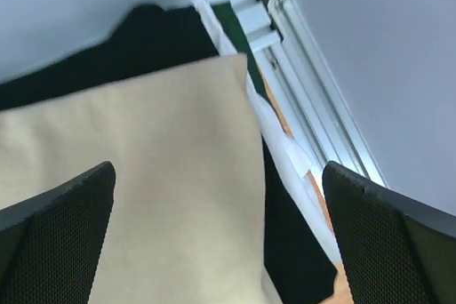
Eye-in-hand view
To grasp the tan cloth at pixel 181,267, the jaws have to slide left.
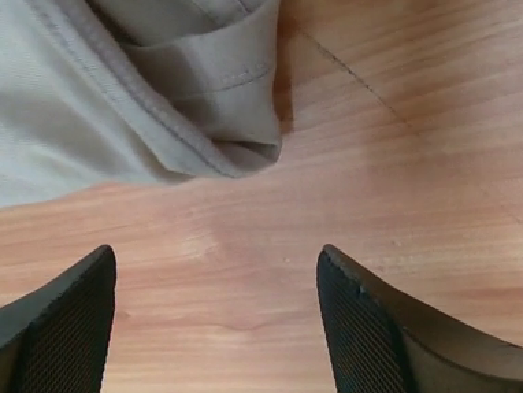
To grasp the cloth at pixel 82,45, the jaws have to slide left.
